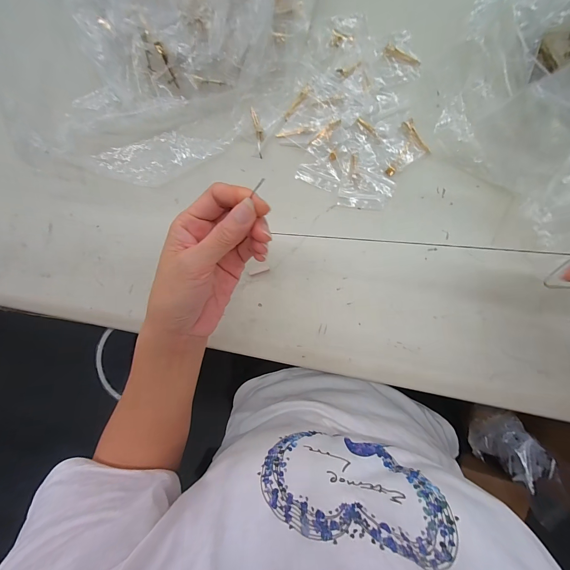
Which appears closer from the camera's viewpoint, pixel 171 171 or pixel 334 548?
pixel 334 548

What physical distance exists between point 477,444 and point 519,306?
2.719 feet

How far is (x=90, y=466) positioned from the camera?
24.8 cm

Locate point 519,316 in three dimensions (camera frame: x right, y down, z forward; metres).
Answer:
(0.241, 0.032, 0.279)

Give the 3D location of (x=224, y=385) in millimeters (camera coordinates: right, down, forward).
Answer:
(-105, 177, 475)

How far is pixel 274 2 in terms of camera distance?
11.67 inches

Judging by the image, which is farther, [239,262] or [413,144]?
[413,144]

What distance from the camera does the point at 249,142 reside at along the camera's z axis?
31.5 centimetres

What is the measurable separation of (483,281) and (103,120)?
46.6 centimetres

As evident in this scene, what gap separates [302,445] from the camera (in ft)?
0.813

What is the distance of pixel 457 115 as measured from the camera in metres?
0.275

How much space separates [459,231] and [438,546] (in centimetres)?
27.1

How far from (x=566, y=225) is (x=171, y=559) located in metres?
0.387

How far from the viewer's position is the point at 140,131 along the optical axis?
0.330 meters

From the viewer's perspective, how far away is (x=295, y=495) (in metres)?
0.203

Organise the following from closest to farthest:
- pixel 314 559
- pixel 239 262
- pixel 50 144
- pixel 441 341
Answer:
1. pixel 314 559
2. pixel 239 262
3. pixel 441 341
4. pixel 50 144

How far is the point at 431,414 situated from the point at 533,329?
191 mm

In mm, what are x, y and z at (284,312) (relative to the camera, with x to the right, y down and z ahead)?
(0, 31, 301)

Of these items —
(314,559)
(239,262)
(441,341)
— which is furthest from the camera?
(441,341)

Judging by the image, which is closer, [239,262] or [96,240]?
[239,262]

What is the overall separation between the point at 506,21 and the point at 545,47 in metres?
0.065

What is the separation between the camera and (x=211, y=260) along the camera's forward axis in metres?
0.193

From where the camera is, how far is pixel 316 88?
1.002 ft
